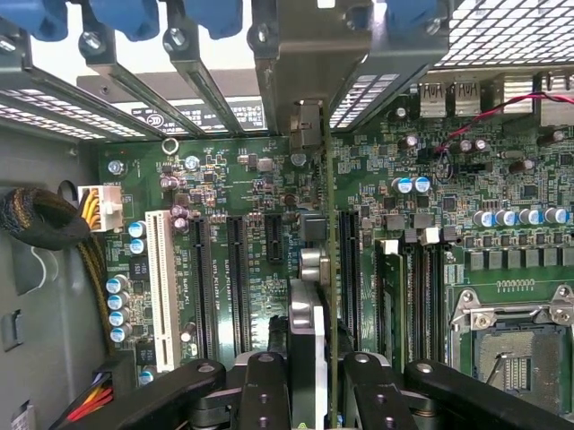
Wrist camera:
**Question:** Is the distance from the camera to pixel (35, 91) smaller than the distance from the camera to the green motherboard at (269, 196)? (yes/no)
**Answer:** yes

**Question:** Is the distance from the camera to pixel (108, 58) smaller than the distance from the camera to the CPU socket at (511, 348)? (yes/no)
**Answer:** yes

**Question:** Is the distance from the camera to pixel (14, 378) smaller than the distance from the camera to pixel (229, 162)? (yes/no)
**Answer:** yes

